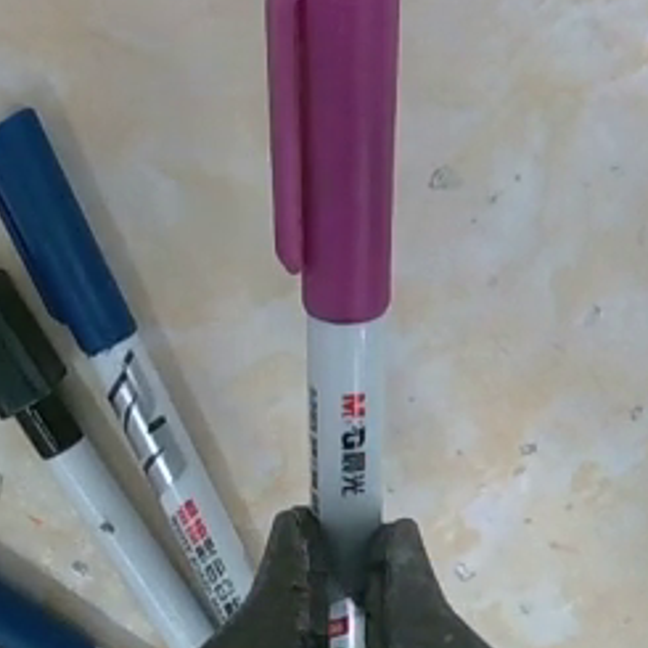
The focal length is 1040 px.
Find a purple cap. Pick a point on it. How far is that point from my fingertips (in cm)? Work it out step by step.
Where the fingertips would meet: at (358, 547), depth ≈ 14.9 cm
Purple cap: at (334, 3), depth ≈ 10.6 cm
Ahead = object depth − fingertip depth = 10.6 − 14.9 = -4.3 cm
Right of the fingertips ≈ -0.3 cm
Down from the fingertips ≈ -6.1 cm
Distance = √(ahead² + right² + down²) = √((-4.3)² + (-0.3)² + (-6.1)²) = 7.5 cm
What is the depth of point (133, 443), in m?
0.190
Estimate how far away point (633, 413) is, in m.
0.202
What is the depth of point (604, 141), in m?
0.186
